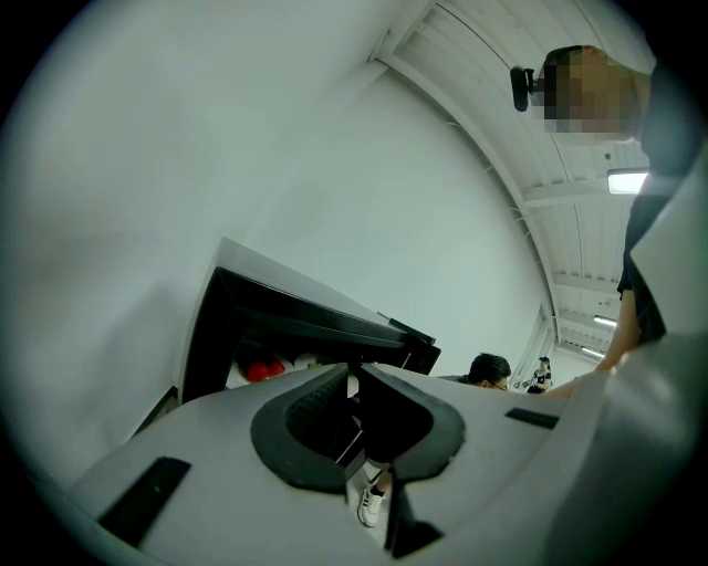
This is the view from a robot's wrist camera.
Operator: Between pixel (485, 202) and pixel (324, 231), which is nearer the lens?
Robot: pixel (324, 231)
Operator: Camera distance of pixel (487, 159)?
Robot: 113.4cm
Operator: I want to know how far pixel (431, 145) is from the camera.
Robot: 96.1cm
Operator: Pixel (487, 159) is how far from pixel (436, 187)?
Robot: 88.6cm
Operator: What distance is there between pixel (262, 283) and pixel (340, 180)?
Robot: 87.7cm
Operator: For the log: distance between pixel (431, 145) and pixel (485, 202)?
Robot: 69.6cm
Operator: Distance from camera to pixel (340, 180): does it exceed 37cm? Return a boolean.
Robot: true
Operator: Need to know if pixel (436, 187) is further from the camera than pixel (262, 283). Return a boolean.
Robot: true
